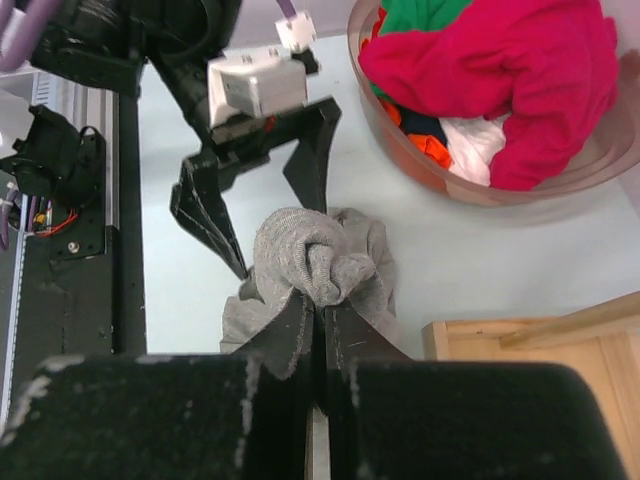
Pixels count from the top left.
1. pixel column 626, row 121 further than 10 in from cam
yes
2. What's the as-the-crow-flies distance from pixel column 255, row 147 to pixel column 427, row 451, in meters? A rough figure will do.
around 0.32 m
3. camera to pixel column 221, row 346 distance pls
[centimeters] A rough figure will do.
around 47 cm
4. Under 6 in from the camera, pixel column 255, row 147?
no
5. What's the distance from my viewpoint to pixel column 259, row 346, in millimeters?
around 86 mm
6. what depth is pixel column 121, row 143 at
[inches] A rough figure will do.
around 24 in
